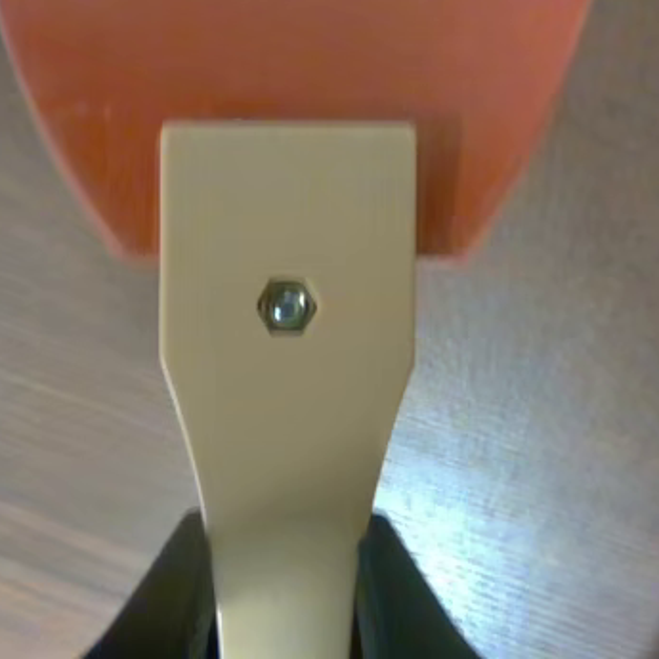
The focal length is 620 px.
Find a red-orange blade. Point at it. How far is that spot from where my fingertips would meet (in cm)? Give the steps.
Where the fingertips would meet: pixel (277, 540), depth: about 9.5 cm
Red-orange blade: pixel (146, 48), depth: about 8.0 cm
Forward = object depth - fingertip depth = 8.0 - 9.5 = -1.5 cm
Right of the fingertips: about -1.7 cm
Down from the fingertips: about -6.9 cm
Total distance = sqrt(forward^2 + right^2 + down^2) = sqrt((-1.5)^2 + (-1.7)^2 + (-6.9)^2) = 7.3 cm
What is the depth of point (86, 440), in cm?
16.6
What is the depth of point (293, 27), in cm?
7.8
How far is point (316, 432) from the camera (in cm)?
7.8
